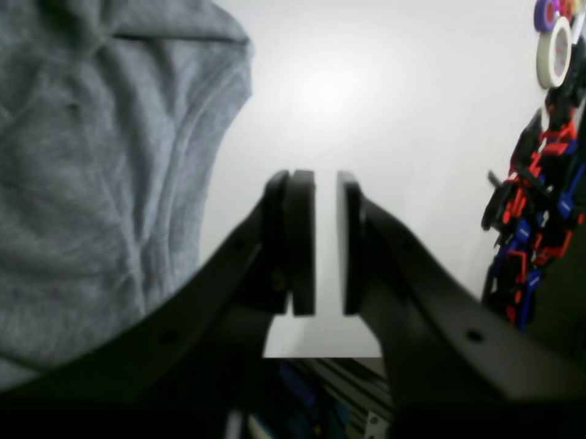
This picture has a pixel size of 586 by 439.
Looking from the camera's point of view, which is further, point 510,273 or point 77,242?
point 510,273

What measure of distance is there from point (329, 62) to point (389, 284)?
0.262 m

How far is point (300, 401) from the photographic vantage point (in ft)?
2.276

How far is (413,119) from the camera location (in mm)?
375

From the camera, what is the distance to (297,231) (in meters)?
0.093

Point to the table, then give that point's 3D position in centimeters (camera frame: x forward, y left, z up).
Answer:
[330,92], at (29.7, -3.4, 11.4)

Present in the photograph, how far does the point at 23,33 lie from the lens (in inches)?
6.81

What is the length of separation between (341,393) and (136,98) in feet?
1.934

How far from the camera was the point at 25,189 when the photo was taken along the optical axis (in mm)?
178

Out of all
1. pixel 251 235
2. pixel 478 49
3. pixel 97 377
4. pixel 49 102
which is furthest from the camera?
pixel 478 49

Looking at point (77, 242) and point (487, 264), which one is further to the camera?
point (487, 264)

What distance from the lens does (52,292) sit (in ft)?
0.656

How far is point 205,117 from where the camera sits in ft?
0.760

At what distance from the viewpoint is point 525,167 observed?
497mm

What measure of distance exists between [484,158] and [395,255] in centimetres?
50.9

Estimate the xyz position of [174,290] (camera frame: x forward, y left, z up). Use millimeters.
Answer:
(243, 82, -50)

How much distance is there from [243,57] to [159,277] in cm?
15.9

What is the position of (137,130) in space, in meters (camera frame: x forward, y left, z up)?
(0.202, 0.089, 0.052)
